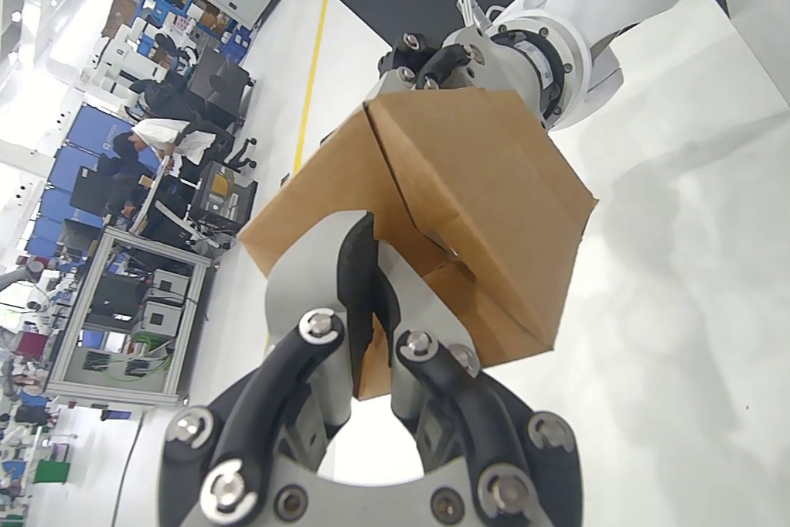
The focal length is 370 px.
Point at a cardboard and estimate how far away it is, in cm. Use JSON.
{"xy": [462, 180], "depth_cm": 10.8}
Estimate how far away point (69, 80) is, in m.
5.368
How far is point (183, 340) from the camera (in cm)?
281.7
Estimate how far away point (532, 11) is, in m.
0.239
